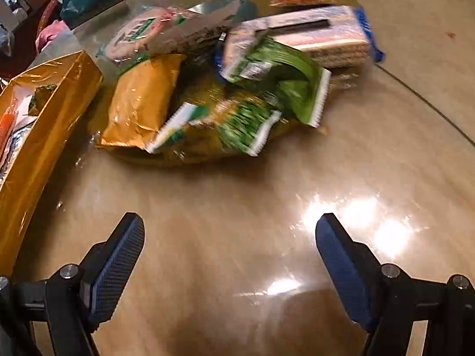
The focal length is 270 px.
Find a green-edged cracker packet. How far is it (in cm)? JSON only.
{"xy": [275, 70], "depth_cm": 14.5}
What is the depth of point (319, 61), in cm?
16.9
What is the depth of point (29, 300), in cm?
5.6
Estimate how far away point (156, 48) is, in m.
0.187
